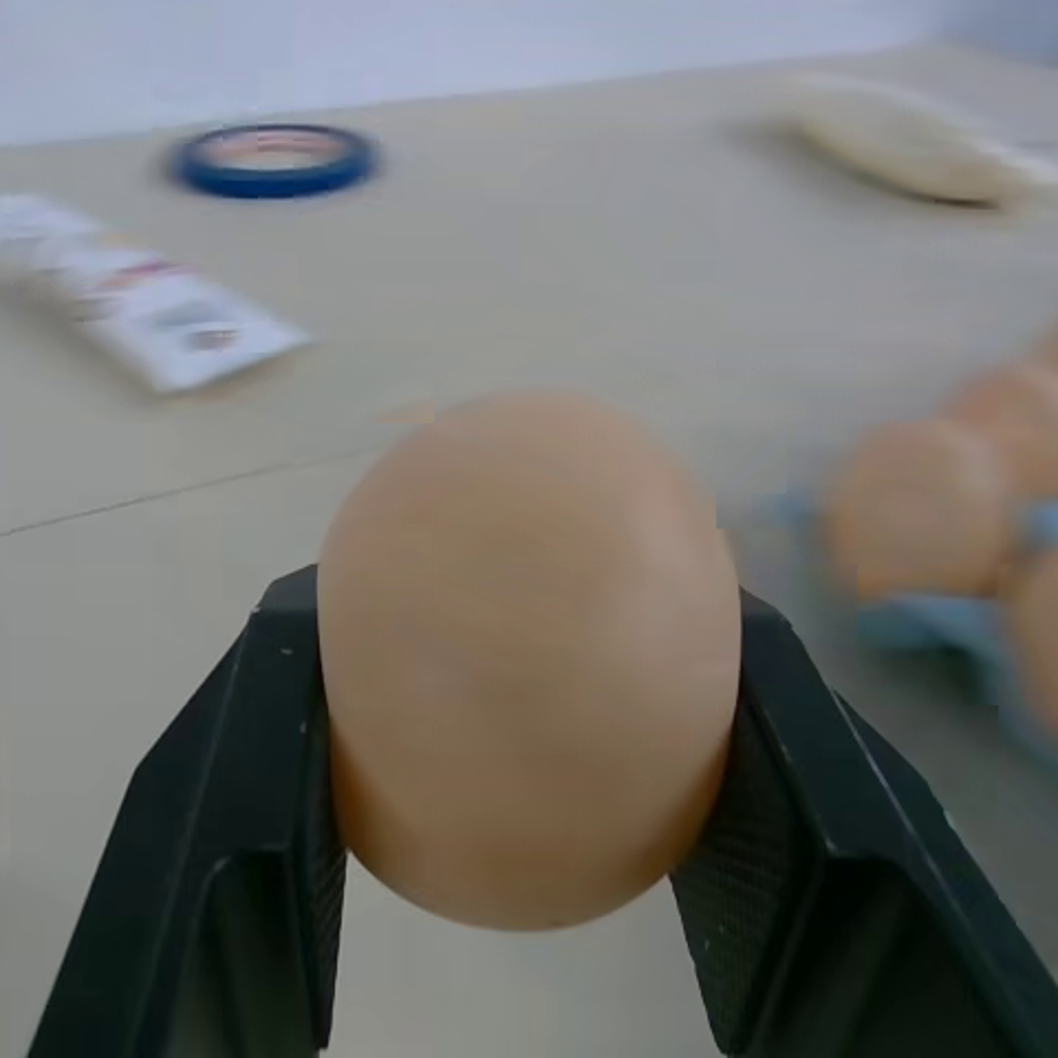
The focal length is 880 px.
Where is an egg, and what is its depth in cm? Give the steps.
Position in the image: (525, 651)
Edges: (326, 679), (738, 642)
Size in the image = √((738 − 326)² + (679 − 642)²) = 414 px
Physical size ≈ 3.2 cm
Distance = focal length × physical size ÷ size in the image = 880 × 3.2 ÷ 414 = 6.8 cm
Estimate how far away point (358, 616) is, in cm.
6.7
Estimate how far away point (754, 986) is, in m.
0.063
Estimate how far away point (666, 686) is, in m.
0.064
